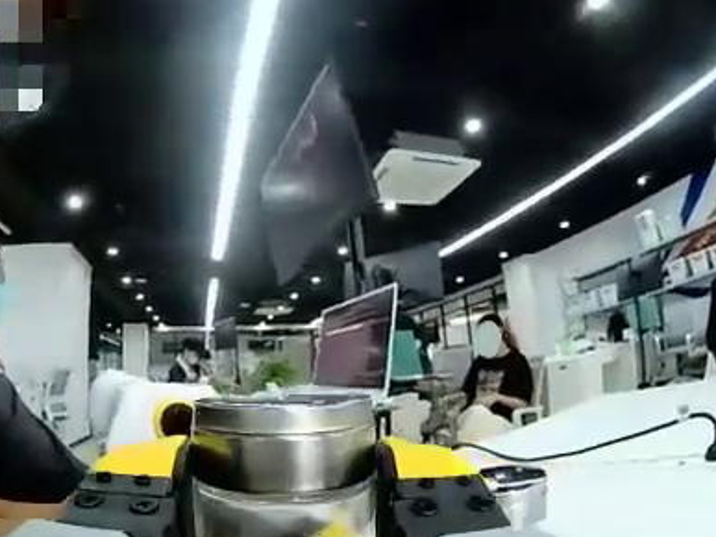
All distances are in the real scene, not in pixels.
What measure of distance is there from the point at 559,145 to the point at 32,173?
5.503 meters

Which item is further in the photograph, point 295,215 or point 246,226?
point 246,226

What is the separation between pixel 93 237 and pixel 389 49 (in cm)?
421.9

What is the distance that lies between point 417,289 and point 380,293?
130.5 centimetres

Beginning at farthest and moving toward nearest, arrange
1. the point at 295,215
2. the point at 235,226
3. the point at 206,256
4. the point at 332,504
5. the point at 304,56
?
the point at 206,256, the point at 235,226, the point at 304,56, the point at 295,215, the point at 332,504

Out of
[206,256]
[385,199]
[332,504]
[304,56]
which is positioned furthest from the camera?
[206,256]

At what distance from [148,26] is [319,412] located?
2.652 meters

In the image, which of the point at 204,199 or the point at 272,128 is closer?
the point at 272,128

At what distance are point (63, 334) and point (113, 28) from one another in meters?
3.660

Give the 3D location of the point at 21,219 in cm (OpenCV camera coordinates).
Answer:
(-405.7, -62.0, 343.9)

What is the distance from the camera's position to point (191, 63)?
2.243 metres

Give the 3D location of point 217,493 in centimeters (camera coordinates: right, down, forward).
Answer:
(-3.4, 5.8, 8.4)

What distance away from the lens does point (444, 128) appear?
11.170 ft

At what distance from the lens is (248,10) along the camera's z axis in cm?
151.6

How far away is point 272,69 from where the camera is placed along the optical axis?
2482 mm

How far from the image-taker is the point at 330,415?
0.091m

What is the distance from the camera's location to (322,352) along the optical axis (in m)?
1.027

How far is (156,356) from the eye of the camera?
537.7 cm

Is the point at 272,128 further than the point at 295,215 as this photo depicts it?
Yes

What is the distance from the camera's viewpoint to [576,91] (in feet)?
9.615

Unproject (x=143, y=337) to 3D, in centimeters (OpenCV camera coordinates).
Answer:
(-333.4, 111.8, 541.6)

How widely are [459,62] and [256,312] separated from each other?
4.464 m

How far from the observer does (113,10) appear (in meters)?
1.630
